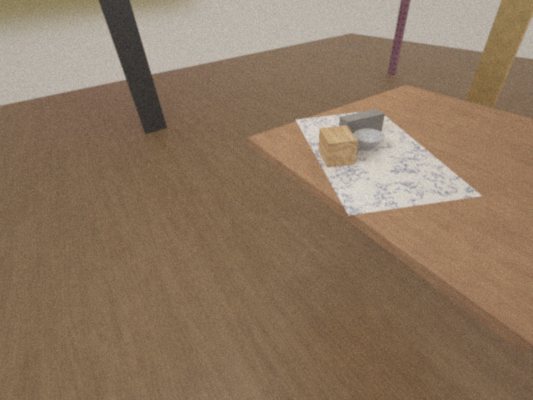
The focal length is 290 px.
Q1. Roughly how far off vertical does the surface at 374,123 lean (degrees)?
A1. ~0°

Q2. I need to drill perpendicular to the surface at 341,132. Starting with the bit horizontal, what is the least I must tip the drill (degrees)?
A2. ~90°

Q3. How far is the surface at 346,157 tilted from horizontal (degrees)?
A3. ~90°

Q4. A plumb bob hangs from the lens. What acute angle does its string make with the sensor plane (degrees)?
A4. ~38°

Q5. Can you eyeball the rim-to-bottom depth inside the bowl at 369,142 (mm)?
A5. ~34mm

